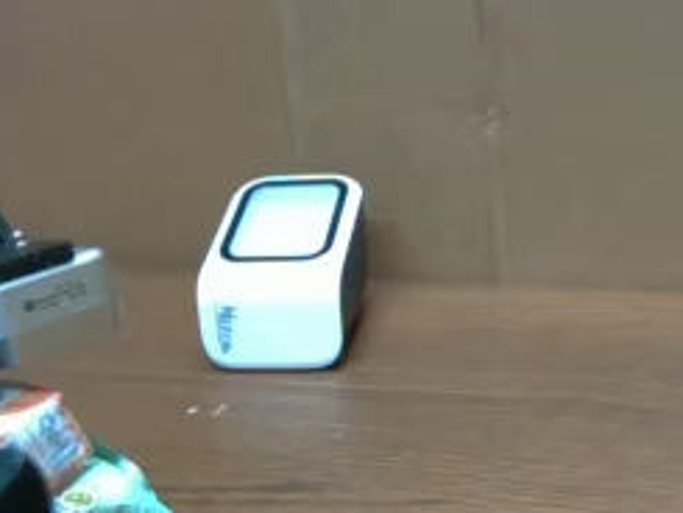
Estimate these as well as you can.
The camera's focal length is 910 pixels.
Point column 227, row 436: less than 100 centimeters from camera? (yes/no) Yes.
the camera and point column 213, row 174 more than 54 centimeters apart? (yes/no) Yes.
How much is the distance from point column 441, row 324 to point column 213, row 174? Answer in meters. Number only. 0.231
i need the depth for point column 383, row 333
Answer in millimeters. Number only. 598
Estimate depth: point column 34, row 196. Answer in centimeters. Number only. 80.3
